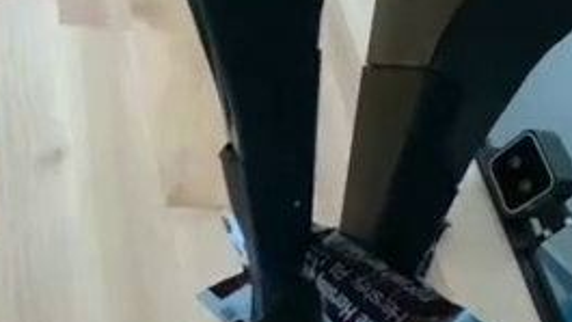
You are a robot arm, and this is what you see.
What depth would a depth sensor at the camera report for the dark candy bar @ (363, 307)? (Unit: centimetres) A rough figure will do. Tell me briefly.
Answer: Around 10cm.
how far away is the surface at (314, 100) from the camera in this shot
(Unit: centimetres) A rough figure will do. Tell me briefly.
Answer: Its depth is about 10cm.
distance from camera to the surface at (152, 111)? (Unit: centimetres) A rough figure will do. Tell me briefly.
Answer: Its depth is about 41cm.
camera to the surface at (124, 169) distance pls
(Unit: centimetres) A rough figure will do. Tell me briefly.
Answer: It's roughly 38cm from the lens.
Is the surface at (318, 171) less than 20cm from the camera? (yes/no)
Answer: No
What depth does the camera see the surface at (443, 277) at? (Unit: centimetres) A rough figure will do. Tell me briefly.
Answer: The surface at (443, 277) sits about 42cm away.
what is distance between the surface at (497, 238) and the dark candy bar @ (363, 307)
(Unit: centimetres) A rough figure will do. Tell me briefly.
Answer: Close to 39cm.
